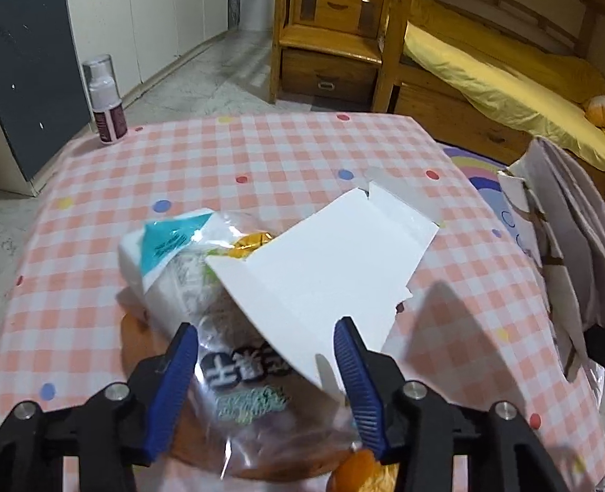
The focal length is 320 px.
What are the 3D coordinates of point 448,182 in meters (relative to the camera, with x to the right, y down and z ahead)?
(0.154, -0.066, 0.311)

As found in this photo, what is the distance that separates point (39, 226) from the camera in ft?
0.691

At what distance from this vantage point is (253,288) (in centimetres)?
13.2

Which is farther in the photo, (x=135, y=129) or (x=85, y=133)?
(x=85, y=133)

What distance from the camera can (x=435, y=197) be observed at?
0.289 m

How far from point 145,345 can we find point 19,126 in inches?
38.42

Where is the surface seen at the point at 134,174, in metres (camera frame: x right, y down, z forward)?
(-0.151, -0.066, 0.261)

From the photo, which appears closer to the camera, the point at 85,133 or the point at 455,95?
the point at 85,133

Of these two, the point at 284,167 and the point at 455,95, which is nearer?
the point at 284,167

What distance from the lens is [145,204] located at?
0.238 m

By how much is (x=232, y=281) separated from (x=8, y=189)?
1182 mm

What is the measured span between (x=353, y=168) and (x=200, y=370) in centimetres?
23.7

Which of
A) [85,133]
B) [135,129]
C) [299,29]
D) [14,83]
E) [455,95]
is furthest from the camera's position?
[299,29]

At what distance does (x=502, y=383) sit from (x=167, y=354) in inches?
8.10

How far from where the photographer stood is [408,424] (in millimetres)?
68

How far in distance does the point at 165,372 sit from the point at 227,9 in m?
2.512

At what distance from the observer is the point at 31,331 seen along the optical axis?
0.501 ft

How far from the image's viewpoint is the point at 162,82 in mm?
1386

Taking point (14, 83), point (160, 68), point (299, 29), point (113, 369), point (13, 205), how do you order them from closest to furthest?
point (113, 369) < point (14, 83) < point (13, 205) < point (299, 29) < point (160, 68)

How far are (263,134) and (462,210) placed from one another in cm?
21.3

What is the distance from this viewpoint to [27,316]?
158mm

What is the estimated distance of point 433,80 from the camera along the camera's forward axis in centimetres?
106.3

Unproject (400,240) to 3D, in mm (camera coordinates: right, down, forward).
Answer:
(72, -4, 229)
